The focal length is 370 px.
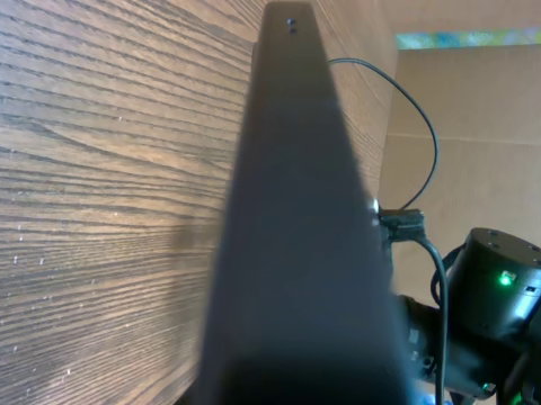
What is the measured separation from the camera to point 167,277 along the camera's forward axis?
0.27 m

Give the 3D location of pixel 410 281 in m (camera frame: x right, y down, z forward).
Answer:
(0.341, 0.194, 0.897)

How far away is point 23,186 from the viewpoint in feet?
0.55

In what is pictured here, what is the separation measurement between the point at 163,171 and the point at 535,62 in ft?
2.90

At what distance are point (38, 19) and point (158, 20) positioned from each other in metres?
0.08

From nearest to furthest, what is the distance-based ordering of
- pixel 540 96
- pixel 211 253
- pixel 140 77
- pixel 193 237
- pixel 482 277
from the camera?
1. pixel 140 77
2. pixel 482 277
3. pixel 193 237
4. pixel 211 253
5. pixel 540 96

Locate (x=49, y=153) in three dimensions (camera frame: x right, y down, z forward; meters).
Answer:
(-0.108, -0.024, 0.175)

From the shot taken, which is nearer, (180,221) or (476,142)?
(180,221)

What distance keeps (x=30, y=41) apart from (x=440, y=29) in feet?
2.85

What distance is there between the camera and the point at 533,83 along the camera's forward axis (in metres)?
0.79

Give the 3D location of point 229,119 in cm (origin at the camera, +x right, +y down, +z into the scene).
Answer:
(-3.5, -7.0, 30.7)

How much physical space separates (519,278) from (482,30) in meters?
0.77

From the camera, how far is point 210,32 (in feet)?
0.88

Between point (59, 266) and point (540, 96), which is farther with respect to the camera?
point (540, 96)

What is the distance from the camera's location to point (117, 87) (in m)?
0.20

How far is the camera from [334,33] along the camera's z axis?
49.9 cm

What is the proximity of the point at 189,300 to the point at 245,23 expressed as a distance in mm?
235

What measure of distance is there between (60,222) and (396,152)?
86.4cm

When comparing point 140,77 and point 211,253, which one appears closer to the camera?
point 140,77

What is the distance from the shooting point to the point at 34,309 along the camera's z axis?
17.9cm

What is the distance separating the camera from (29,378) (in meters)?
0.18

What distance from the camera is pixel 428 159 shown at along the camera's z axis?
2.921 feet

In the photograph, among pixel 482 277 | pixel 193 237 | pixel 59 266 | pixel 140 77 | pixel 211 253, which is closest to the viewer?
pixel 59 266
